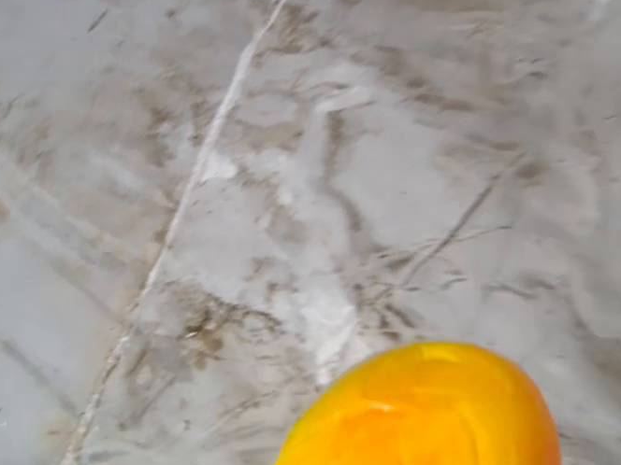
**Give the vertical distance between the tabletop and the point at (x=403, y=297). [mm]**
around 0 millimetres

